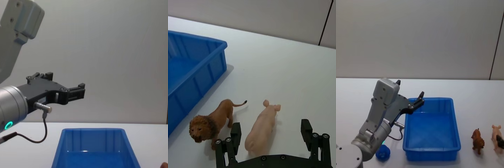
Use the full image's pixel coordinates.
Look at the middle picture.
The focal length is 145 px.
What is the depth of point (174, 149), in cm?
22.0
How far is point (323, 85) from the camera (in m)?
0.344
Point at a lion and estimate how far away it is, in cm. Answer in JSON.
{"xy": [210, 123], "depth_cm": 18.6}
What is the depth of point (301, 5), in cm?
44.2
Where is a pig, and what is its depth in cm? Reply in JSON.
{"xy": [261, 124], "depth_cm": 21.3}
